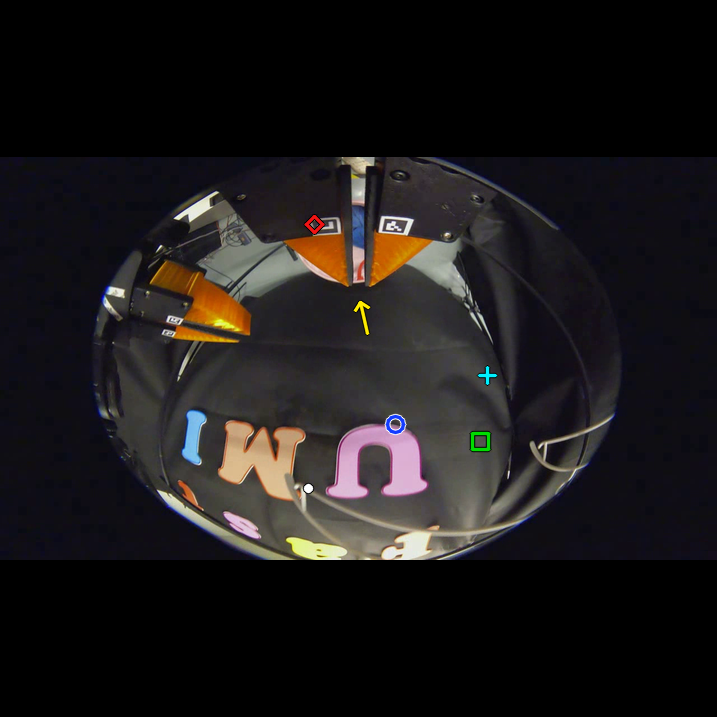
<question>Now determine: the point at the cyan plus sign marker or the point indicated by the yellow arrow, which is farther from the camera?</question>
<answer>point indicated by the yellow arrow</answer>
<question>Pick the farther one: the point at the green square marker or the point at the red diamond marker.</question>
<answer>point at the green square marker</answer>
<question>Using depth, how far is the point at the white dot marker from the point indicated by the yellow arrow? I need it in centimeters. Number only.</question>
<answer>72.5</answer>
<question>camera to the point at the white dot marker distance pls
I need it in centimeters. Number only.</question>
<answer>31.1</answer>
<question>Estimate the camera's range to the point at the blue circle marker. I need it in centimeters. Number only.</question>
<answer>44.2</answer>
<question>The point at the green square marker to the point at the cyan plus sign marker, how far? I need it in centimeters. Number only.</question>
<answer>25.9</answer>
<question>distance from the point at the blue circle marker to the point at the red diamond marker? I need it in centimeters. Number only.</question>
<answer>48.7</answer>
